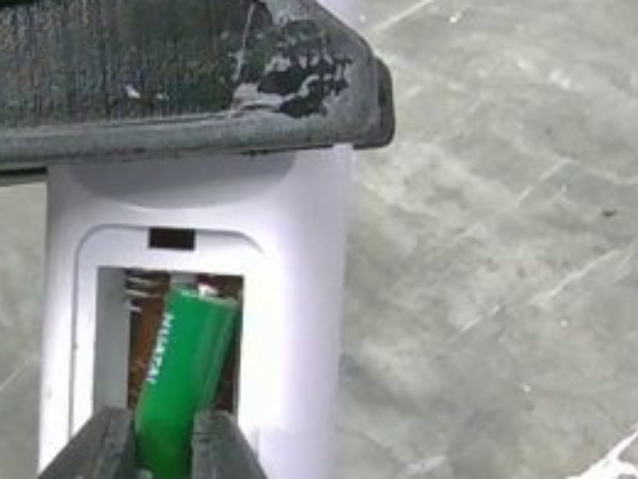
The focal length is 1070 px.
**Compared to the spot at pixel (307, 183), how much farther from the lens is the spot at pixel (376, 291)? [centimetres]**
16.5 cm

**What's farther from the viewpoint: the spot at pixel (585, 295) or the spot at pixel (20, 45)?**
the spot at pixel (585, 295)

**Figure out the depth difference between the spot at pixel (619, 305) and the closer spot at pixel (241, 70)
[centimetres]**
16.2 cm

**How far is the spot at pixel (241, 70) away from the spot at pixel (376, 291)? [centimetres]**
18.4 cm

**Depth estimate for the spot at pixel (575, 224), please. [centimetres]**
31.0 cm

